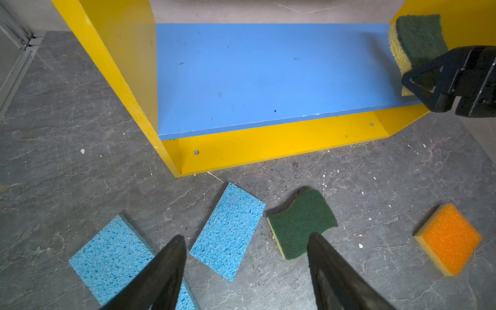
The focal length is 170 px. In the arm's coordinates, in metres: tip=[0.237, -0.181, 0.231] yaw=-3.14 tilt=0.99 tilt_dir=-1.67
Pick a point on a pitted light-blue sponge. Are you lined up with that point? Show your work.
Pitted light-blue sponge: at (221, 244)
Going straight down, the gripper lands at: (228, 251)
Error right in the image ≈ -0.012 m
Error up in the image ≈ 0.008 m
Image right, in the arm's axes = (cos(yaw), sin(yaw)) = (cos(-3.14), sin(-3.14)) = (-1.000, -0.002)
Image up, in the arm's axes = (-sin(yaw), cos(yaw)) = (0.002, -1.000)
Move = error right * image right + error up * image up = -0.012 * (-1.000, -0.002) + 0.008 * (0.002, -1.000) = (0.012, -0.008) m
Goal = tip + move = (0.237, -0.181) + (0.012, -0.008) = (0.249, -0.189) m
Length of the move = sqrt(0.012^2 + (-0.008)^2) = 0.014 m
Lined up (within 0.02 m)? 0.014 < 0.02, so yes
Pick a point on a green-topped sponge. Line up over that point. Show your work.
Green-topped sponge: at (309, 216)
Going straight down, the gripper lands at: (228, 251)
Error right in the image ≈ 0.136 m
Error up in the image ≈ 0.049 m
Image right, in the arm's axes = (cos(yaw), sin(yaw)) = (cos(-3.14), sin(-3.14)) = (-1.000, -0.002)
Image up, in the arm's axes = (-sin(yaw), cos(yaw)) = (0.002, -1.000)
Move = error right * image right + error up * image up = 0.136 * (-1.000, -0.002) + 0.049 * (0.002, -1.000) = (-0.136, -0.049) m
Goal = tip + move = (0.237, -0.181) + (-0.136, -0.049) = (0.101, -0.230) m
Length of the move = sqrt((-0.136)^2 + (-0.049)^2) = 0.145 m
Already lined up (within 0.02 m)? 0.145 >= 0.02, so no
